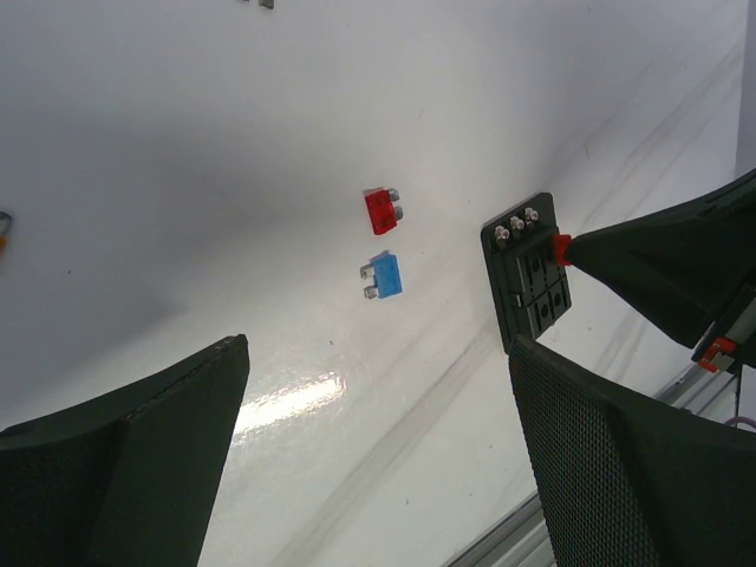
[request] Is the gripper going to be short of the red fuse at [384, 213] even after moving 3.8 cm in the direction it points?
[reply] Yes.
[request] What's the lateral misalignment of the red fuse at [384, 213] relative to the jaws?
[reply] For the fingers to line up with the red fuse at [384, 213], the hand should shift 0.9 cm right.
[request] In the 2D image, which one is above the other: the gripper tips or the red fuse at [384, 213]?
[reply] The red fuse at [384, 213] appears above the gripper tips in the 2D image.
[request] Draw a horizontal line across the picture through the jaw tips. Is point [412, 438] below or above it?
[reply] In the picture, point [412, 438] is below the jaw tips.
